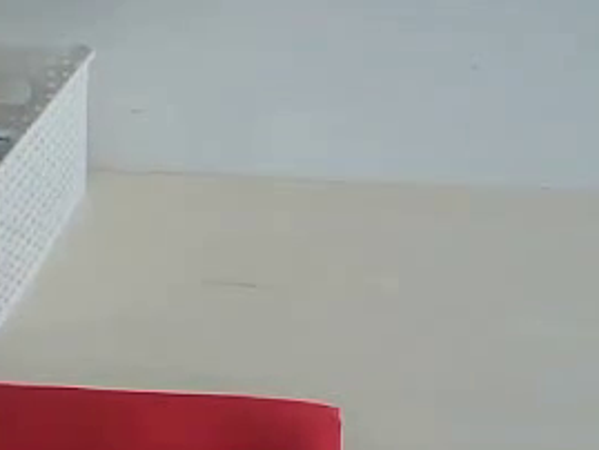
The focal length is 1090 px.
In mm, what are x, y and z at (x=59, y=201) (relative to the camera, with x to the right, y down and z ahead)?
(-139, -14, 629)

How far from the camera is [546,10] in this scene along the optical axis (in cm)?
66.1

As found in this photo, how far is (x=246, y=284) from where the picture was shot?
59.8 cm

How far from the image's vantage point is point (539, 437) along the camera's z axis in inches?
19.26

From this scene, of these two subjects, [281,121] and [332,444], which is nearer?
[332,444]

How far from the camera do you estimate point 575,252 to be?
2.112 ft

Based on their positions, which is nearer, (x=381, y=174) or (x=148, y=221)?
(x=148, y=221)

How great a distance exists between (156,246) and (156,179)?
9.1 centimetres

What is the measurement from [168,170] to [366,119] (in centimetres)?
13.5

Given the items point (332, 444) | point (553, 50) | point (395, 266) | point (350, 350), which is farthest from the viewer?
point (553, 50)

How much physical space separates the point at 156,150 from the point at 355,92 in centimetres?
13.5

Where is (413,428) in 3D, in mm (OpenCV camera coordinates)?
(50, 90, 490)

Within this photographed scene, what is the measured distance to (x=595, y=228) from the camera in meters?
0.673

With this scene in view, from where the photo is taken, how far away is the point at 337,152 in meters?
0.713

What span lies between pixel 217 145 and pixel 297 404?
11.14 inches

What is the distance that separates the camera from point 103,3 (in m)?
0.671

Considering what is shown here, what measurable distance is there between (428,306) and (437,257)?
54mm

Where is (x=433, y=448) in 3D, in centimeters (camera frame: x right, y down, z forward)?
(5.8, 9.7, 47.9)

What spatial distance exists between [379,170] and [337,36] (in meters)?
0.094

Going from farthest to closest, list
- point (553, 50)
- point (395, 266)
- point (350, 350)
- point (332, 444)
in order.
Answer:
point (553, 50) > point (395, 266) > point (350, 350) > point (332, 444)

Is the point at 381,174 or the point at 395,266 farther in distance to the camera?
the point at 381,174

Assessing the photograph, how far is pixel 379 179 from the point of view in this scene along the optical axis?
0.720m

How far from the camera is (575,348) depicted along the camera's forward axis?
554 millimetres
